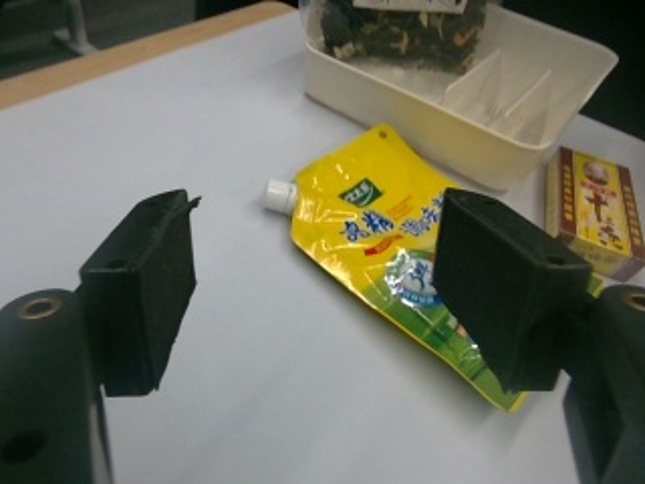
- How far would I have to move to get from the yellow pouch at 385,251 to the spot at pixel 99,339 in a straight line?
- 220 millimetres
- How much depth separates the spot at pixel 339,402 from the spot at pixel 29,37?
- 1410 millimetres
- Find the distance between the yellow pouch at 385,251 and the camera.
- 279 millimetres
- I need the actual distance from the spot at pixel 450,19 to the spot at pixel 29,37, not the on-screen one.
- 1880 millimetres
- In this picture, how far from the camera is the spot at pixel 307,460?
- 201 millimetres
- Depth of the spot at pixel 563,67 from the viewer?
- 405 millimetres
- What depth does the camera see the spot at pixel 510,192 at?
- 381 millimetres
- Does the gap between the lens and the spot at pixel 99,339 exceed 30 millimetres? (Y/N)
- Y
